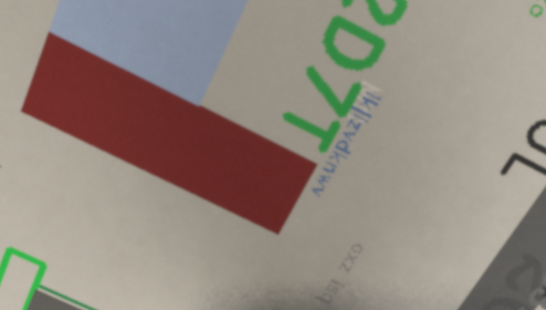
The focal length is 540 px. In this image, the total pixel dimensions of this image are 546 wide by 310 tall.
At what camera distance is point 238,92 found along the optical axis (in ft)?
0.316

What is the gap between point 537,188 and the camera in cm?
9.6

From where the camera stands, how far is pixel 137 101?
99mm

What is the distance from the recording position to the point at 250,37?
3.65 inches

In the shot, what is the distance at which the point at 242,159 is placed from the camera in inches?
3.97

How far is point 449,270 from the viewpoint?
0.340 ft

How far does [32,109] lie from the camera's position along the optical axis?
102 millimetres
